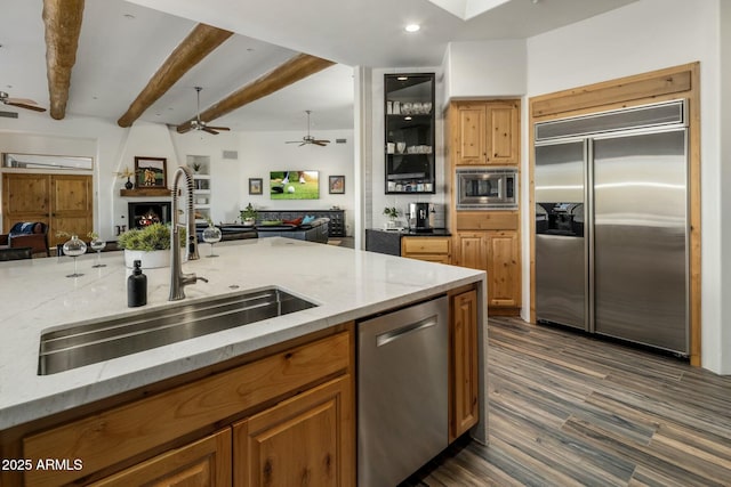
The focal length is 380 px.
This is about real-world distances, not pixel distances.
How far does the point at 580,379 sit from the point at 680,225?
1412 millimetres

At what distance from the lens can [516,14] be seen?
128 inches

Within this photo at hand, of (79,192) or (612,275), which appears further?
(79,192)

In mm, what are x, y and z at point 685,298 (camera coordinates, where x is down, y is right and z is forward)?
(413, 2411, 2830)

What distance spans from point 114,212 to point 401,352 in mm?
9693

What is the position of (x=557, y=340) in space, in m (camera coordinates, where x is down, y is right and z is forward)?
(0.86, 1.70, 3.32)

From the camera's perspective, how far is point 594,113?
326cm

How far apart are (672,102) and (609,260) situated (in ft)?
4.25

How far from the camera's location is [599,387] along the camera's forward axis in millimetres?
2465

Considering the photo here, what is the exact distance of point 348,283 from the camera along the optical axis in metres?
1.61

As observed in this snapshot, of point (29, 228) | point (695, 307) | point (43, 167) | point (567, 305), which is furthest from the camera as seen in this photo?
point (43, 167)

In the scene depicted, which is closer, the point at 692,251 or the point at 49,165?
the point at 692,251

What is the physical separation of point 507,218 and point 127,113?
8113 mm

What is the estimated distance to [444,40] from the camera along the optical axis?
374 cm

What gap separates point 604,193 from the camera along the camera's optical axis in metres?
3.20

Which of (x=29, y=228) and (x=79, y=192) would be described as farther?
(x=79, y=192)

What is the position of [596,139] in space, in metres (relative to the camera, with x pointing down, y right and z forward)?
(-0.89, 1.99, 3.23)

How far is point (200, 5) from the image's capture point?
10.1ft

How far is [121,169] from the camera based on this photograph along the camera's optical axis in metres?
8.94

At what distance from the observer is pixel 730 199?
2641 mm

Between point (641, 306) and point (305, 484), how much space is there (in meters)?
3.07

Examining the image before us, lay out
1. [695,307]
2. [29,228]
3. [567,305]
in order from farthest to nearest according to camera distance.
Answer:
[29,228]
[567,305]
[695,307]

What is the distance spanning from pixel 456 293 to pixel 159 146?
32.3 ft
